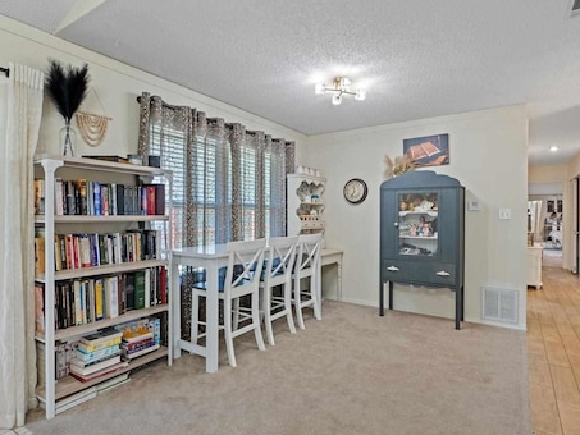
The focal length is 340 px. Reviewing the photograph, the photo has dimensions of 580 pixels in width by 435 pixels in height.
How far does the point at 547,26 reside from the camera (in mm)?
1936

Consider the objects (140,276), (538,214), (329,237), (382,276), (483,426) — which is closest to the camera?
(483,426)

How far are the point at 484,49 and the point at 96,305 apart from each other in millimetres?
3200

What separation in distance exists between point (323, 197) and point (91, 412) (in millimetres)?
3452

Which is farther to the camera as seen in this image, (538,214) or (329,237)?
(538,214)

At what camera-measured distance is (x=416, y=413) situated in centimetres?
199

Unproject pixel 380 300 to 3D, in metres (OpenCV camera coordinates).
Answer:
(1.09, 0.97, 3.93)

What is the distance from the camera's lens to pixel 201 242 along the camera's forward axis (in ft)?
11.1

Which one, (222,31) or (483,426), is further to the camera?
(222,31)

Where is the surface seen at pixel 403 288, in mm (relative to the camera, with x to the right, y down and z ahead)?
(1446, 891, 4154)

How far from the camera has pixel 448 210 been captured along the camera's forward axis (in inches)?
138

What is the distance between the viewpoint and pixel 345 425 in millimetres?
1928

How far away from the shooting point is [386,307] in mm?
4221

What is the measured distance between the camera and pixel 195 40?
2398 millimetres

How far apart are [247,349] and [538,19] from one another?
126 inches

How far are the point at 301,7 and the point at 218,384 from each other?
2491 mm

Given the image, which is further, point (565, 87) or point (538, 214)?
point (538, 214)

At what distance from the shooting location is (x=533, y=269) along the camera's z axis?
5.11 metres

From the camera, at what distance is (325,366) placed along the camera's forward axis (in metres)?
2.67

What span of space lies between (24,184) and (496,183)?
4058mm

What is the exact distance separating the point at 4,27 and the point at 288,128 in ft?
9.54

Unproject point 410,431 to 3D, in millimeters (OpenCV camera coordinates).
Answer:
(673, 1184, 1832)

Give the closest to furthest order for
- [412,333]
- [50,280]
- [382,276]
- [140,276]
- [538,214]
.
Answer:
1. [50,280]
2. [140,276]
3. [412,333]
4. [382,276]
5. [538,214]
